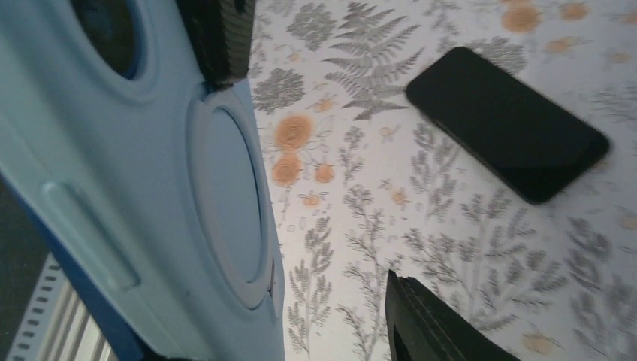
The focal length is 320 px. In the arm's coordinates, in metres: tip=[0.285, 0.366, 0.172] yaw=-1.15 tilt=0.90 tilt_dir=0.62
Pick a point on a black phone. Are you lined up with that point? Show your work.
Black phone: pixel (536, 146)
Where the gripper would land if lowered straight down: (382, 318)
Error right in the picture ≈ 0.123 m
Error up in the picture ≈ 0.115 m
Picture right, in the arm's axes = (cos(yaw), sin(yaw)) = (cos(-1.15), sin(-1.15)) = (0.408, -0.913)
Picture up, in the arm's axes = (-sin(yaw), cos(yaw)) = (0.913, 0.408)
Move = error right × picture right + error up × picture up = 0.123 × (0.408, -0.913) + 0.115 × (0.913, 0.408) = (0.155, -0.065) m
Target = tip + move = (0.285, 0.366) + (0.155, -0.065) = (0.440, 0.301) m
Length of the move = √(0.155² + (-0.065)²) = 0.168 m
Lined up (within 0.02 m)? 0.168 ≥ 0.02, so no
